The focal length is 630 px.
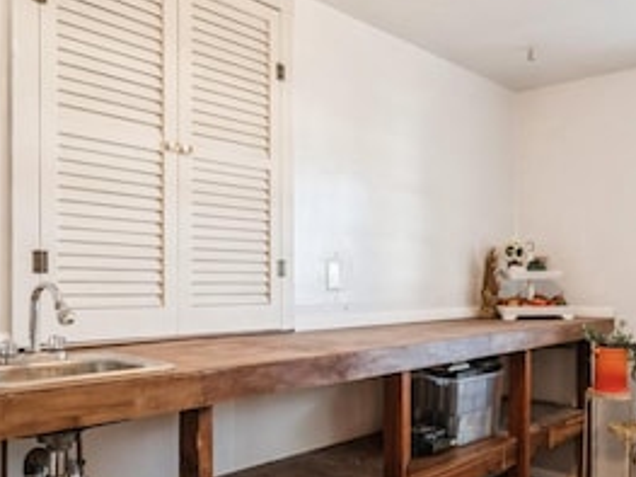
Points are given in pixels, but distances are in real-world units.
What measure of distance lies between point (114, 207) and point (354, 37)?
144cm

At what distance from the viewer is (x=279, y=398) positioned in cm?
267

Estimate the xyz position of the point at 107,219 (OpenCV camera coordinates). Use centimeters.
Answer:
(-65, -5, 226)

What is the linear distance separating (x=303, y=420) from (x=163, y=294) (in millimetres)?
841

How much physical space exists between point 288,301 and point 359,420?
72cm

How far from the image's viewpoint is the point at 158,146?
2.38 meters

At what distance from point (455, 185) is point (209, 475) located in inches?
91.5

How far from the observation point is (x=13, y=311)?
2.05 metres

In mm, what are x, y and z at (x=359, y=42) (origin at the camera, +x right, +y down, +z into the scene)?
(226, -925, 3100)

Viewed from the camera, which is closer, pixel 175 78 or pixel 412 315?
pixel 175 78

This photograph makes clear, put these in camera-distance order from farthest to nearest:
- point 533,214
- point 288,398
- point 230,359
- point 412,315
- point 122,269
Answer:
point 533,214 → point 412,315 → point 288,398 → point 122,269 → point 230,359

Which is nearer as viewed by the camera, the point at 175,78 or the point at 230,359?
the point at 230,359

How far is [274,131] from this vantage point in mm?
2712

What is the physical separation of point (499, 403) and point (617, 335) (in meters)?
0.85

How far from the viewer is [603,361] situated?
2958 millimetres

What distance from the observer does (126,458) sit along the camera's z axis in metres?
2.24

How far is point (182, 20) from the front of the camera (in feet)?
8.08

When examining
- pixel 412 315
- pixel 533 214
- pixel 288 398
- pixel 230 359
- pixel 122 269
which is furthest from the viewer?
pixel 533 214

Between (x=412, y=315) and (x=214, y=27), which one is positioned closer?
(x=214, y=27)

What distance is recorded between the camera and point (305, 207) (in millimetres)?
2838

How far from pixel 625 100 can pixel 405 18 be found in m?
1.42

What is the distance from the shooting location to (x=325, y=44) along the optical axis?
2.95m

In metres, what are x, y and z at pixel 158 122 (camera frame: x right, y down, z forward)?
(-0.52, -0.39, 2.39)
